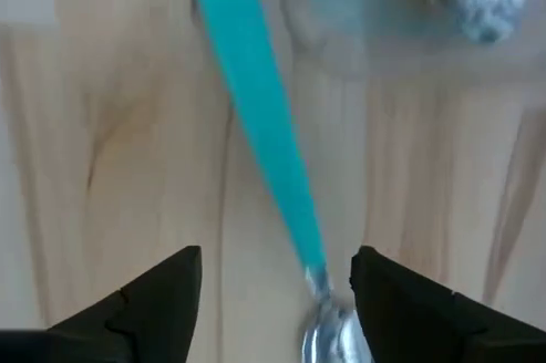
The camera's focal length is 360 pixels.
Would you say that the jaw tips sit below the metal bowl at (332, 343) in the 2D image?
No.
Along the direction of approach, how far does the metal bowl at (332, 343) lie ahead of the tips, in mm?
Roughly 26 millimeters.
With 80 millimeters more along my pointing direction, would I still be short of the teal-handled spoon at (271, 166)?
No.
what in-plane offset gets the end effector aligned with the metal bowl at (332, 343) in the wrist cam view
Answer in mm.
Right: 28 millimeters, down: 54 millimeters.
